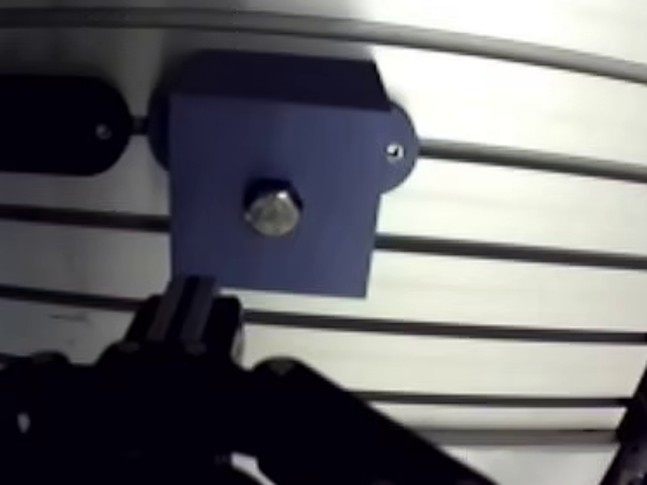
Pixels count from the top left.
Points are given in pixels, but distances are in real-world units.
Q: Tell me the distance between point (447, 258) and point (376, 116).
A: 0.128 metres.
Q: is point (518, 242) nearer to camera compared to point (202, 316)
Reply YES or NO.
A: NO.
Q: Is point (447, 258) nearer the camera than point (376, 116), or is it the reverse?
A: Point (376, 116).
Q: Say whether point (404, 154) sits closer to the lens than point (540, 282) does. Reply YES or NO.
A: YES.
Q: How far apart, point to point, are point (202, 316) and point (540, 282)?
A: 0.226 metres.
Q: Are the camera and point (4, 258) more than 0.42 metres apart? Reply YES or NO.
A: NO.
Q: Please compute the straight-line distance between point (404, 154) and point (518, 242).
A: 0.081 metres.
